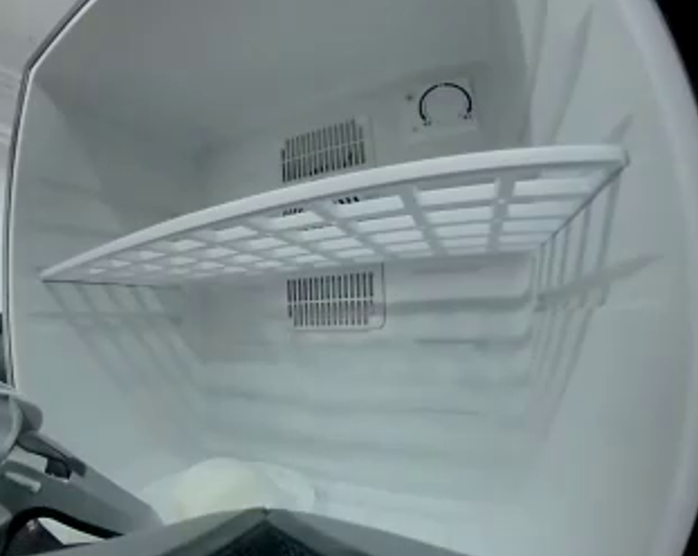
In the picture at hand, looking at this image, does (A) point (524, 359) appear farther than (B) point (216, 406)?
No

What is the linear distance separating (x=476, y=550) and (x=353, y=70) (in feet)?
1.326

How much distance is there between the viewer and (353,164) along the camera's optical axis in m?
0.331

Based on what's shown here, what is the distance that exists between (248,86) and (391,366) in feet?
0.979

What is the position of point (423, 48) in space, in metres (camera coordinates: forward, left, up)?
(0.277, -0.068, 0.196)

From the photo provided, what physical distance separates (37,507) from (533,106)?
0.359m

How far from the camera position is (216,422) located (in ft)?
1.154

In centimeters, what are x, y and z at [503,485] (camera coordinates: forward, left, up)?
(24.6, -13.7, -16.4)

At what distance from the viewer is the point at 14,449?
10.8 cm

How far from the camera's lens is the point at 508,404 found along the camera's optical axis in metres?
0.261

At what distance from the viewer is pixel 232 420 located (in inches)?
13.60

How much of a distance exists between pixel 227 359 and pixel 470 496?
0.285 meters

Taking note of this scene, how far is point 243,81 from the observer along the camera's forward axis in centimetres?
30.4

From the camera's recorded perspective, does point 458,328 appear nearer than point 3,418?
No

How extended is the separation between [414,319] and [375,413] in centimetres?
9.2

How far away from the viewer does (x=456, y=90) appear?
0.996ft

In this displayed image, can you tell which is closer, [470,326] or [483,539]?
[483,539]

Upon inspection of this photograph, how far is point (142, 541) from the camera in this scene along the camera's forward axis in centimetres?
6.0

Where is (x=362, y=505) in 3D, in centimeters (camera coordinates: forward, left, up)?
(25.2, -1.9, -19.2)

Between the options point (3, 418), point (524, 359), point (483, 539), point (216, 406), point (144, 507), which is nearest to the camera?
point (3, 418)

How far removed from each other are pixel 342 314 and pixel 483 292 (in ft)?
0.412

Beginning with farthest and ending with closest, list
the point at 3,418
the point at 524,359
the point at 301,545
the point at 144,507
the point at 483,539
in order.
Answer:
1. the point at 524,359
2. the point at 483,539
3. the point at 144,507
4. the point at 3,418
5. the point at 301,545

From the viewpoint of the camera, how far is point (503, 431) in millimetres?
258
